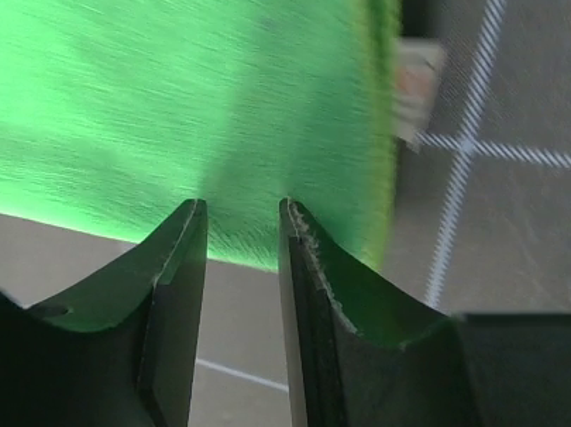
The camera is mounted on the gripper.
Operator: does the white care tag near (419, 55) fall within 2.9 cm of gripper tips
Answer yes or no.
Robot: no
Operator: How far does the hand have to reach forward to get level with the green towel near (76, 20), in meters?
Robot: The green towel near (76, 20): 0.038 m.
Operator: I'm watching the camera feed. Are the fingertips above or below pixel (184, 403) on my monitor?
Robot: The fingertips appear above pixel (184, 403) in the frame.
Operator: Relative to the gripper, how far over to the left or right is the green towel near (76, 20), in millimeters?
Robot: Looks like 43 mm left.
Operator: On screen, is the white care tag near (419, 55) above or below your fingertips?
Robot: The white care tag near (419, 55) appears above the fingertips in the image.
